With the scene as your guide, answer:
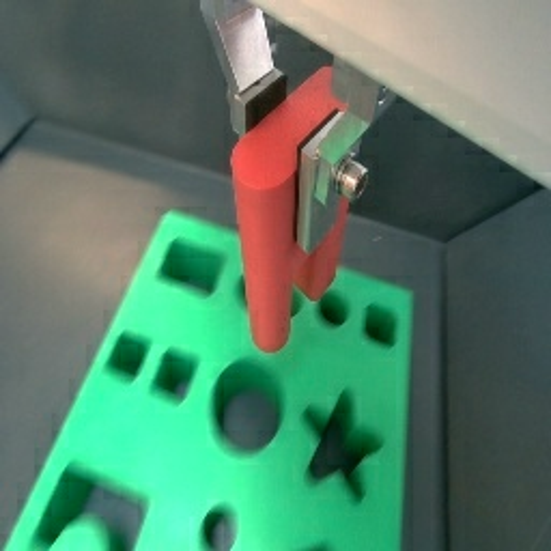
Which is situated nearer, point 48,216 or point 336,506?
point 336,506

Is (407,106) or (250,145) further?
(407,106)

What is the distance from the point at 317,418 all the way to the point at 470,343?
154 millimetres

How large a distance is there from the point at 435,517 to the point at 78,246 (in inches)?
15.17

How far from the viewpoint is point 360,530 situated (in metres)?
0.209

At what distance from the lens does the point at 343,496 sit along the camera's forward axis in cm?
21.7

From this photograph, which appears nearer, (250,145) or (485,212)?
(250,145)

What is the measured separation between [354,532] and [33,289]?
33.5 cm

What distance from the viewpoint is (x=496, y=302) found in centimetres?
29.4

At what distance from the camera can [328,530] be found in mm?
209

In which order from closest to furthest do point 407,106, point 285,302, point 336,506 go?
point 285,302 → point 336,506 → point 407,106

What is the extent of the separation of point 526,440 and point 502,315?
0.268 feet

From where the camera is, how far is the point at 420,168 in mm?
340

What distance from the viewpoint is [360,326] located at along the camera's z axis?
272 millimetres

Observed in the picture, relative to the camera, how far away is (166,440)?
0.753ft

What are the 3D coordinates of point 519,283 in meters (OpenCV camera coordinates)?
(0.215, 0.005, 0.285)

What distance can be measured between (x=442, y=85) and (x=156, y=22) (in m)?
0.326

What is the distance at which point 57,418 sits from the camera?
28.1cm

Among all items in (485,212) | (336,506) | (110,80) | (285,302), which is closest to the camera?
(285,302)

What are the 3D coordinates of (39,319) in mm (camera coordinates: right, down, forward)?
(-221, 32, 320)

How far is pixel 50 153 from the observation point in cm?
41.8

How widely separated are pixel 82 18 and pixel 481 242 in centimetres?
43.4

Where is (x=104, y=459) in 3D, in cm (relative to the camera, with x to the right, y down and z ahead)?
(-11.0, 9.3, 22.3)
